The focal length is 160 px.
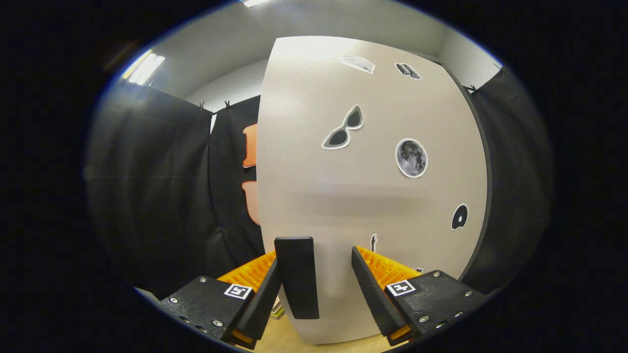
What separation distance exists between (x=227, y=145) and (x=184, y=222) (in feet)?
1.958

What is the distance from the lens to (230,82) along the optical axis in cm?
108.0

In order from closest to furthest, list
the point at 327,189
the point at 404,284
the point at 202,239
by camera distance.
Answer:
the point at 404,284 → the point at 327,189 → the point at 202,239

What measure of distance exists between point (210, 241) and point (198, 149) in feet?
2.205

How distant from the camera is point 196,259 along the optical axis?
0.651m

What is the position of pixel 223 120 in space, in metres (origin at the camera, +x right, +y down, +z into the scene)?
(-0.646, -0.487, 0.887)

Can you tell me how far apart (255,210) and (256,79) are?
47.00 inches

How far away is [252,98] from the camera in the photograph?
842 mm

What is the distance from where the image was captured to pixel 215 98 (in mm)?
1095

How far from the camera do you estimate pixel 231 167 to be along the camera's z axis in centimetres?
84.7

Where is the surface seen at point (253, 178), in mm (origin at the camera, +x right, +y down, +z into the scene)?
(-340, -29, 808)

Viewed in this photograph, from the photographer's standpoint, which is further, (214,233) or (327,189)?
(214,233)

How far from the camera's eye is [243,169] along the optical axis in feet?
2.716

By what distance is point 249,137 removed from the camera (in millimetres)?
819

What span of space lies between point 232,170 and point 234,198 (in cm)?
18.7

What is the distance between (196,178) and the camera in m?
0.788

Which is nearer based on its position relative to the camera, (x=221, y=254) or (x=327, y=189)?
(x=327, y=189)
